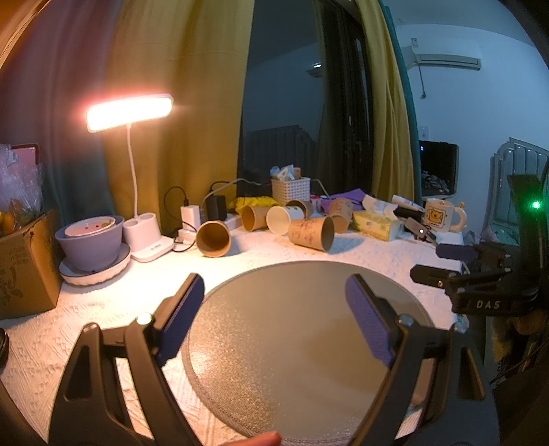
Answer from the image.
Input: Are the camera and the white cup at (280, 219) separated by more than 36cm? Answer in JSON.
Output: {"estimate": true}
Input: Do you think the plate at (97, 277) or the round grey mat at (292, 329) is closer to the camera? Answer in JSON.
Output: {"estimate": "round grey mat"}
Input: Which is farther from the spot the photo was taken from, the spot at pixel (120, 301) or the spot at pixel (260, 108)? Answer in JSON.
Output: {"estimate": "spot at pixel (260, 108)"}
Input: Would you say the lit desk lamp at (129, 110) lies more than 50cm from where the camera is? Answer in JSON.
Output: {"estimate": false}
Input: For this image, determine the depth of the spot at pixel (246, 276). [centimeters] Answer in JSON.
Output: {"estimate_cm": 34.5}
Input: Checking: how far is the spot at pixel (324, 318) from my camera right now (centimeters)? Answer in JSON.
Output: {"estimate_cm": 24.3}
